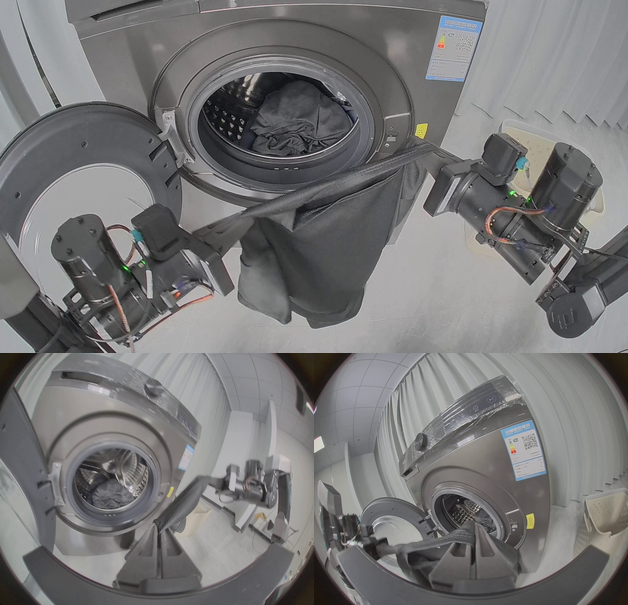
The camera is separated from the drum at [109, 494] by 38.9 cm.
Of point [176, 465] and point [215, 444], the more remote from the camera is point [215, 444].
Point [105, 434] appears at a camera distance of 18.3 cm.
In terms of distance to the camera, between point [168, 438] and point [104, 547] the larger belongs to point [104, 547].
